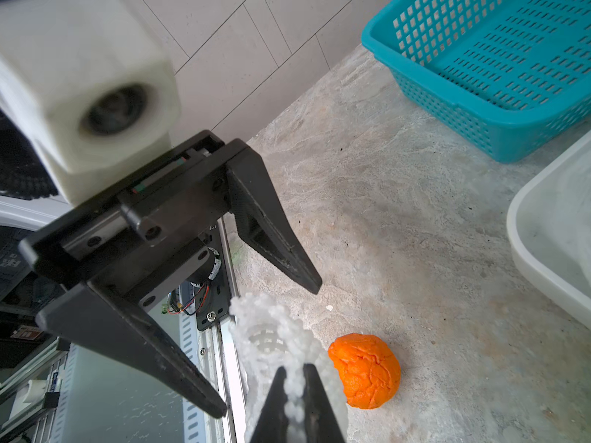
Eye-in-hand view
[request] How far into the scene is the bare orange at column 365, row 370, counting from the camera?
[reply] about 216 millimetres
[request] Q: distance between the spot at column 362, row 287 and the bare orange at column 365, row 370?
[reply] about 109 millimetres
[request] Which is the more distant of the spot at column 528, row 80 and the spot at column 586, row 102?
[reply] the spot at column 528, row 80
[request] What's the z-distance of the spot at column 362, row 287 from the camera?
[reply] about 312 millimetres
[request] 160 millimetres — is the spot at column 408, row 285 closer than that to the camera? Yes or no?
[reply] no
